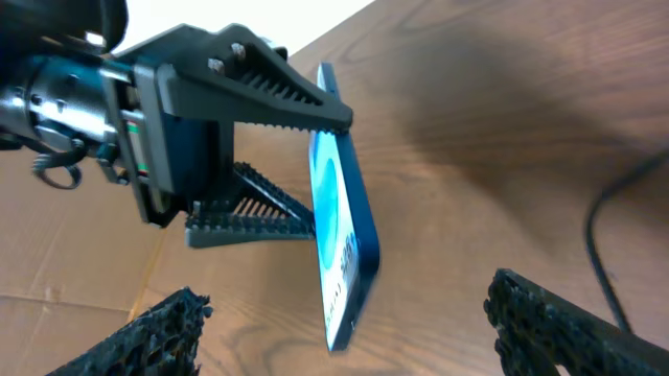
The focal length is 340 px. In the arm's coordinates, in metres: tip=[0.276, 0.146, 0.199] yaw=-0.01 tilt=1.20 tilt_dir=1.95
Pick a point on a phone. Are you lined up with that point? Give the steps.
Phone: pixel (347, 239)
Spot straight below the gripper: below the image
Gap right in the image: about -0.001 m
Gap up in the image: about 0.026 m
Image right, in the arm's axes = (cos(yaw), sin(yaw)) = (cos(-0.01), sin(-0.01)) = (1.000, -0.010)
Image up, in the arm's axes = (-sin(yaw), cos(yaw)) = (0.010, 1.000)
Move = gap right * image right + gap up * image up = -0.001 * (1.000, -0.010) + 0.026 * (0.010, 1.000) = (-0.001, 0.026) m
New position = tip + move = (0.276, 0.146) + (-0.001, 0.026) = (0.275, 0.172) m
Length of the move = sqrt((-0.001)^2 + 0.026^2) = 0.026 m
Lined up (within 0.02 m)? 0.026 >= 0.02, so no
